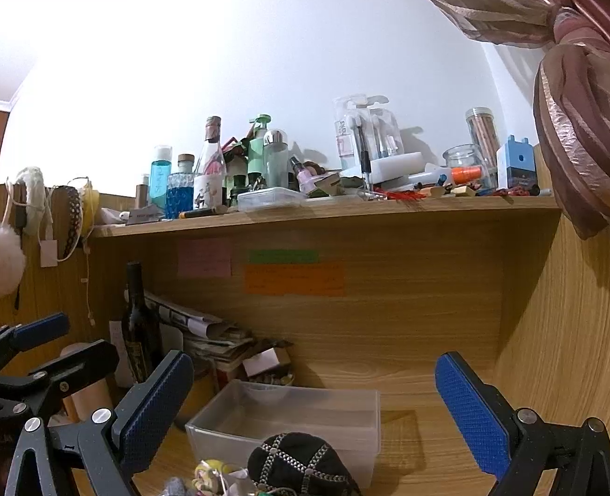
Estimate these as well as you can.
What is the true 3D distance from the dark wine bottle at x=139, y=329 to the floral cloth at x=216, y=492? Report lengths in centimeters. 29.2 centimetres
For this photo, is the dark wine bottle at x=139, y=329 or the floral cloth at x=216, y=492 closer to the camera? The floral cloth
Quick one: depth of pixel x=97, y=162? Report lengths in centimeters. 74.0 centimetres
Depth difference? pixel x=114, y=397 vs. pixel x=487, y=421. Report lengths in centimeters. 37.1 centimetres
